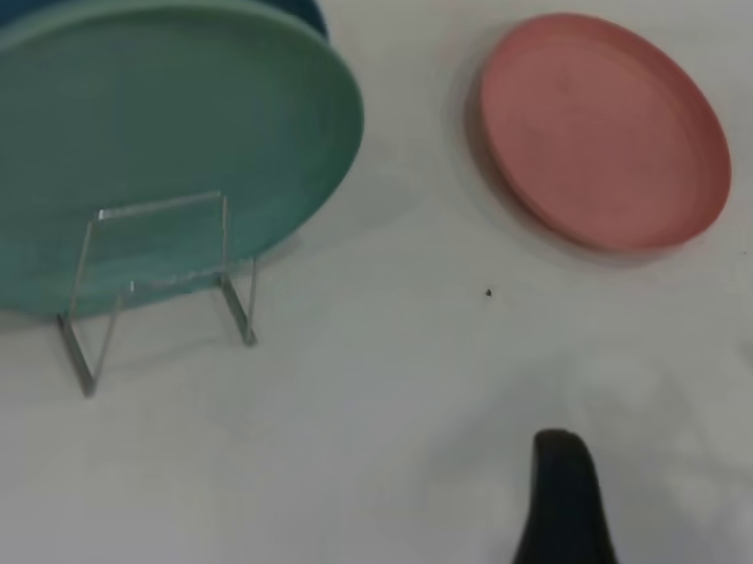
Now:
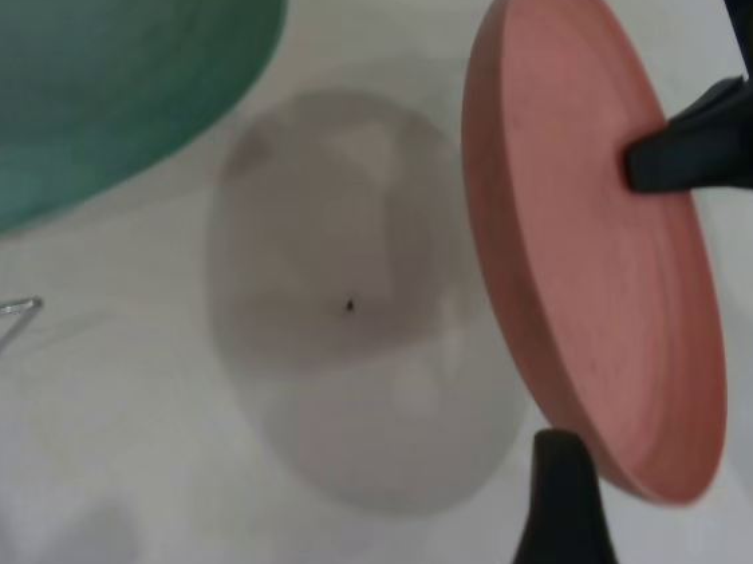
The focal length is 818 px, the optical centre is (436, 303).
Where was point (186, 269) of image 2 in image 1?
[368, 287]
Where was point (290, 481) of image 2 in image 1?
[453, 422]
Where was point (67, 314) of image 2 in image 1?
[296, 318]
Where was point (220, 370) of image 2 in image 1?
[396, 349]
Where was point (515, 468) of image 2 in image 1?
[648, 419]
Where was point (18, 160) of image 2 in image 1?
[253, 220]
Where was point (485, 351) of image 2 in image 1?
[610, 331]
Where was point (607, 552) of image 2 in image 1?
on the gripper
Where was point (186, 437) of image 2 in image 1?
[377, 392]
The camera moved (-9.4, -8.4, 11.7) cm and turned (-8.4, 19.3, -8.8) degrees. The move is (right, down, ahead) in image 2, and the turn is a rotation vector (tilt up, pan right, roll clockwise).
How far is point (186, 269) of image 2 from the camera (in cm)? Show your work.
Same point in image 1: (368, 287)
Lens distortion: small
Corrected for the turn = (368, 287) rotated by (8.4, -19.3, 8.8) degrees = (82, 124)
Disparity in y = 124 − 269 = -145 px
Pixels from centre = 124 − 303 = -179 px
Depth = (focal length × move down − pixels from centre × move ahead) / disparity = (818 × (-8.4) − (-179) × 11.7) / (-145) = (-6871.2 − (-2094.3)) / (-145) = -4776.9 / (-145) = 32.9 cm
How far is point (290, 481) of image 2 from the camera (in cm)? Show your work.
Same point in image 1: (453, 422)
Lens distortion: small
Corrected for the turn = (453, 422) rotated by (8.4, -19.3, 8.8) degrees = (160, 283)
Disparity in y = 283 − 481 = -198 px
Pixels from centre = 283 − 303 = -20 px
Depth = (focal length × move down − pixels from centre × move ahead) / disparity = (818 × (-8.4) − (-20) × 11.7) / (-198) = (-6871.2 − (-234)) / (-198) = -6637.2 / (-198) = 33.5 cm
